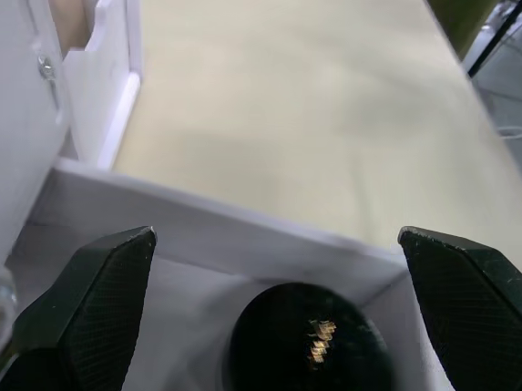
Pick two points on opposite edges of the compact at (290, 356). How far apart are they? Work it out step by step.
True span ≈ 4.6 cm
Edge pixels: (229, 356), (388, 356)
Apparent span = 388 - 229 = 159 px
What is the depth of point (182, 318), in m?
0.13
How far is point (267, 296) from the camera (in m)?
0.09
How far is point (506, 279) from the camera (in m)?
0.06
